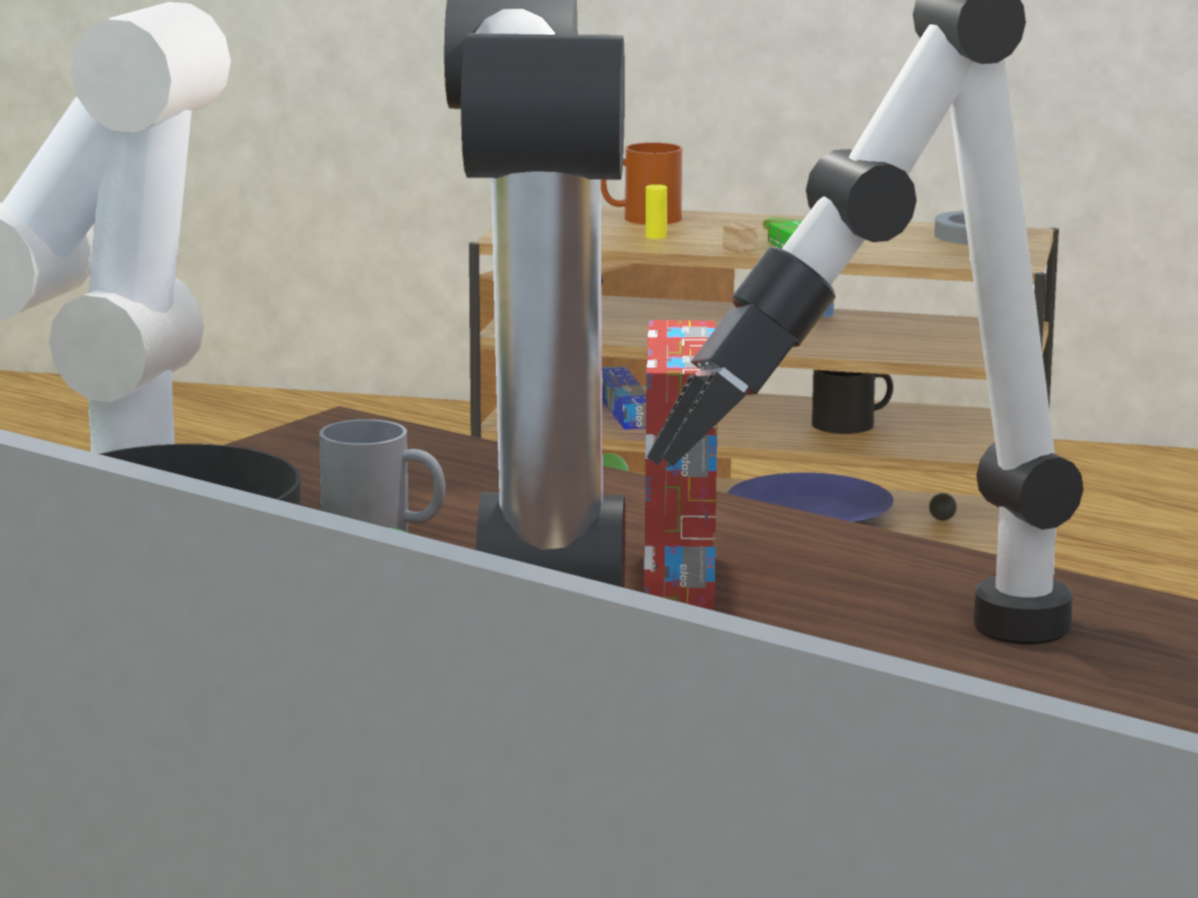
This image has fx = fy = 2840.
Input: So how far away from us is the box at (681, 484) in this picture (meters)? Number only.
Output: 2.23
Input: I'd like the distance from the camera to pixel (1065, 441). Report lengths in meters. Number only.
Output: 5.31
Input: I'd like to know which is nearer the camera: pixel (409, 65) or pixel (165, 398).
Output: pixel (165, 398)
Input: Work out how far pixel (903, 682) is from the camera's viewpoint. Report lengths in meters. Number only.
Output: 1.35
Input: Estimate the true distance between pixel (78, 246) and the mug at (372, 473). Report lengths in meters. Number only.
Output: 0.33
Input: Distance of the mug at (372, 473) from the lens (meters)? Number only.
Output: 2.41
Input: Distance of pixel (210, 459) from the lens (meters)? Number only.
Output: 2.33
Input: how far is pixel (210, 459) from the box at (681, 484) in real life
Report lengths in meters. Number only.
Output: 0.40
